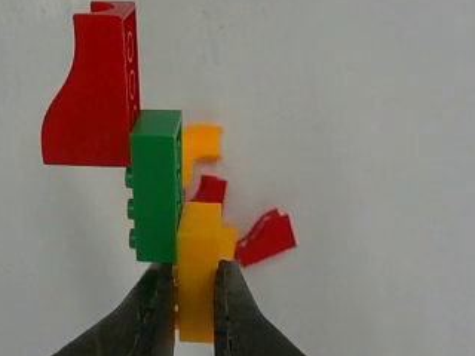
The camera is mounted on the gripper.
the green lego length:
1.4 in
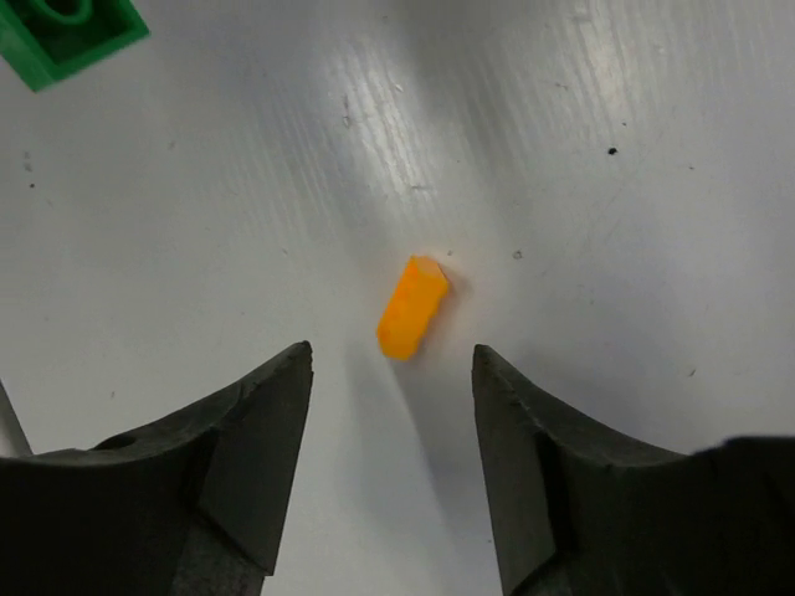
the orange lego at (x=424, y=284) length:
1.4 in
